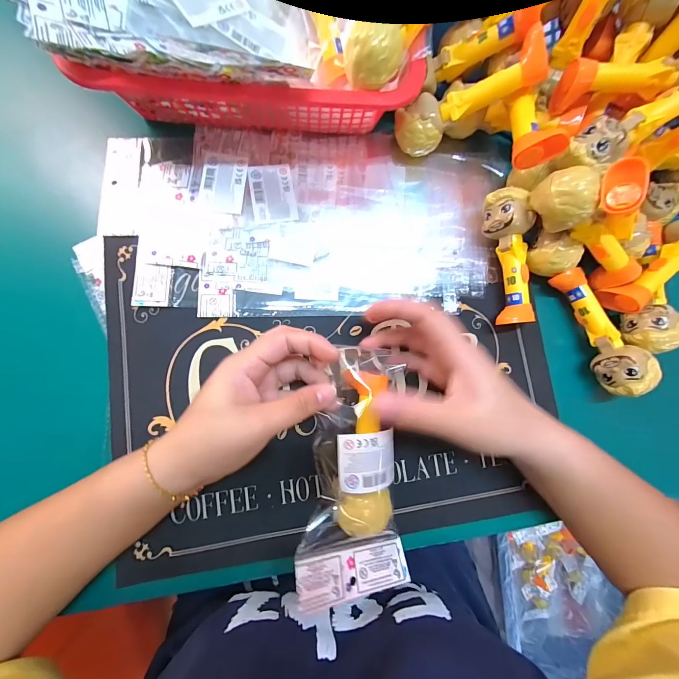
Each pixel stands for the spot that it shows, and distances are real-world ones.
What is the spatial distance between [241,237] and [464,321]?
8.68 inches

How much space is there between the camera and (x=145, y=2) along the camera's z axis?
229 millimetres

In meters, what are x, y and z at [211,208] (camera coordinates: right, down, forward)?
(-0.117, -0.119, 0.283)

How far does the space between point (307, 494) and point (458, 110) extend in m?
0.356

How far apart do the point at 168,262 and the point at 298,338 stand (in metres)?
0.149

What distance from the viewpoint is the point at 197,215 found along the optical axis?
0.928ft

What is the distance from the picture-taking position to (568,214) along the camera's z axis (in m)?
0.239

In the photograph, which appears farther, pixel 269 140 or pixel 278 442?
pixel 269 140

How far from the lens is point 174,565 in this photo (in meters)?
0.249

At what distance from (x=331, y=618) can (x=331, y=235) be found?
31.0cm

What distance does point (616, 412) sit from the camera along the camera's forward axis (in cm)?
71.3

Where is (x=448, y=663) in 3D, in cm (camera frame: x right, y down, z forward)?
(6.7, 19.9, 19.2)

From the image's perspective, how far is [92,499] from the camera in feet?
0.642

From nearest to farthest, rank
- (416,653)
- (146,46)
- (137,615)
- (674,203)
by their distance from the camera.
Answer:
1. (416,653)
2. (146,46)
3. (674,203)
4. (137,615)

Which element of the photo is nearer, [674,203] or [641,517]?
[641,517]

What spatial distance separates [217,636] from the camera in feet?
0.668

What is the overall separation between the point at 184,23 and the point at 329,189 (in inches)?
6.22

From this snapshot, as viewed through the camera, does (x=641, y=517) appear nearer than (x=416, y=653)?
No

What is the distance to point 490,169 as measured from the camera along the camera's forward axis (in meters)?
0.323

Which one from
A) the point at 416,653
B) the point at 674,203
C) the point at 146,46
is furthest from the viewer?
the point at 674,203

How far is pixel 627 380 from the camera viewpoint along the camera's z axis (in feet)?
0.875

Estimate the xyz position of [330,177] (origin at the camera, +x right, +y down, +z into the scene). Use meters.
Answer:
(-0.008, -0.157, 0.302)

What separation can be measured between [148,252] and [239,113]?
145mm
